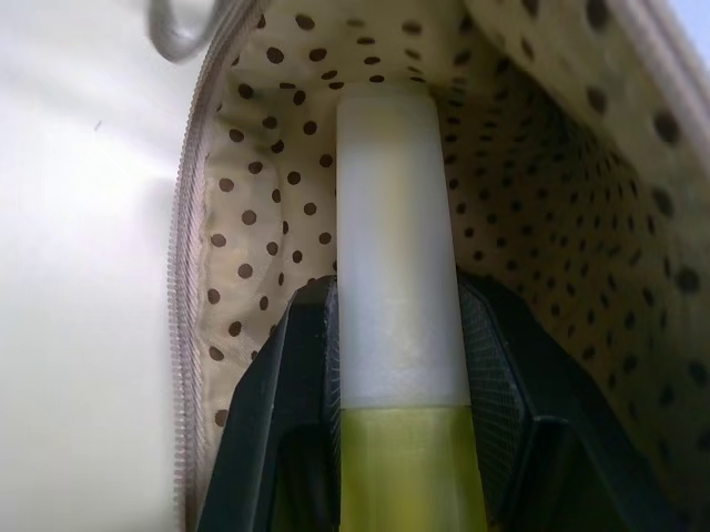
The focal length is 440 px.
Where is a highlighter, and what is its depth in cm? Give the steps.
Location: (395, 288)
Endpoints: (340, 309), (460, 307)
Apparent size = √((460 − 340)² + (309 − 307)²) = 120 px
Physical size ≈ 2.3 cm
Depth = focal length × physical size / apparent size = 440 × 2.3 / 120 = 8.4 cm
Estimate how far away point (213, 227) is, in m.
0.108
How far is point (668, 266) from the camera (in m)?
0.063
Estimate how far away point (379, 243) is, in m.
0.087
